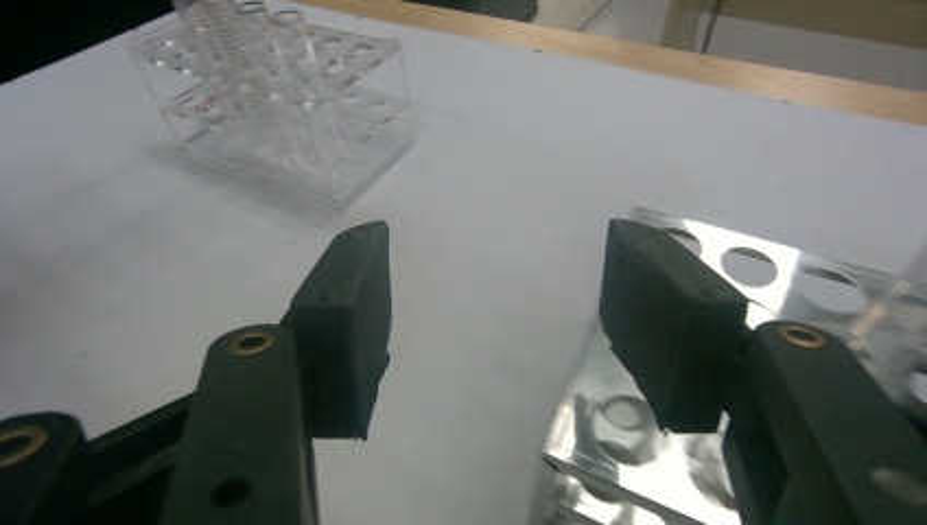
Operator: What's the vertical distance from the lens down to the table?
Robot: ~19.2 centimeters.
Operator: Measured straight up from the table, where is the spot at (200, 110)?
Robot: ~3.2 centimeters.
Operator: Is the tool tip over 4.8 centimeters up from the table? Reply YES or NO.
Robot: YES.
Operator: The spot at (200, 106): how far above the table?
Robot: ~3.3 centimeters.
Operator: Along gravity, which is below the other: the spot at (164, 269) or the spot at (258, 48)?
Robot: The spot at (164, 269).
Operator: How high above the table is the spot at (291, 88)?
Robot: ~7.0 centimeters.
